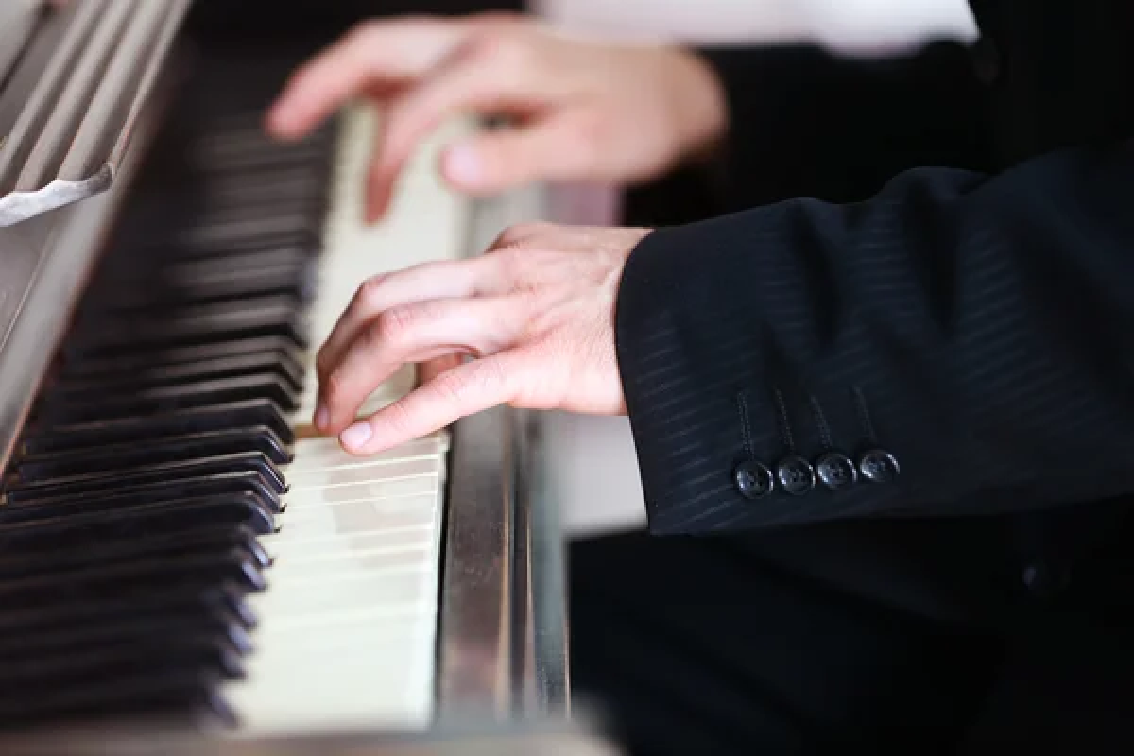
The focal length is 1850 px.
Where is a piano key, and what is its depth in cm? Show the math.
Position in the image: (152, 452)
Edge pixels: (14, 467), (280, 441)
Size in the image = √((280 − 14)² + (467 − 441)²) = 267 px
True size ≈ 9.3 cm
Distance from the camera = focal length × true size / size in the image = 1850 × 9.3 / 267 = 64.4 cm
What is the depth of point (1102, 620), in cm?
71.6
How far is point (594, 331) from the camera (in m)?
0.631
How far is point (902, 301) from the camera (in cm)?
62.7
